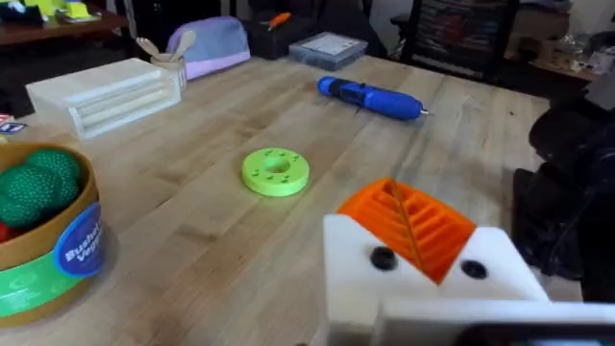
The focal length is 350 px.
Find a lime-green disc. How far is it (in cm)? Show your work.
Position in the image: (274, 168)
Opposite edges: (242, 172), (308, 172)
Apparent size = 308 - 242 = 66 px
Real size ~ 8.6 cm
Distance = focal length * real size / apparent size = 350 * 8.6 / 66 = 45.6 cm
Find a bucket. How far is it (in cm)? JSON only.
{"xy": [45, 277], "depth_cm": 25.9}
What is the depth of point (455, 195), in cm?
48.0
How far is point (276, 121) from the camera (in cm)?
60.2
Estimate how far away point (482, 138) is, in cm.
62.7
